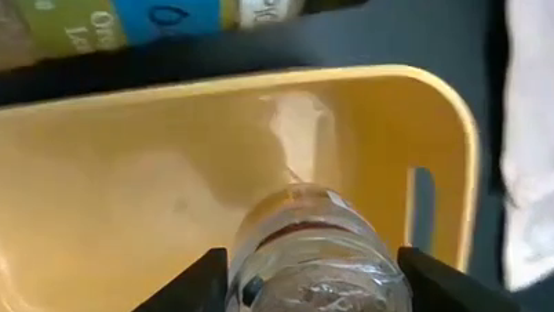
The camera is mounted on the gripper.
What direction, left or right, puts the gripper in line with the dark-lidded jar located at <25, 4>?
A: right
B: left
Answer: B
How far must the jaws travel forward to reach the level of the dark-lidded jar located at <25, 4>?
Answer: 0.006 metres
Before grasping, in my camera's picture, do I need to go up or down to point straight at the dark-lidded jar located at <25, 4>?
A: up
B: down
Answer: A
